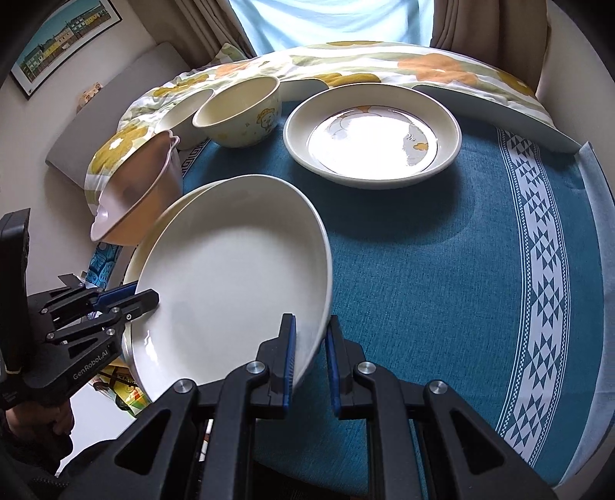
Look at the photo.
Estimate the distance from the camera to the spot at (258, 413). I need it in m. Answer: 0.064 m
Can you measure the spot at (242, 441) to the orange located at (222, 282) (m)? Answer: not found
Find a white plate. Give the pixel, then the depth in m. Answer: (231, 285), 0.159 m
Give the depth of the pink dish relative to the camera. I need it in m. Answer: 0.260 m
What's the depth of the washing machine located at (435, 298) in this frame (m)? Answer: not in the image
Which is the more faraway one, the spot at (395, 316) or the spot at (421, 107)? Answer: the spot at (421, 107)
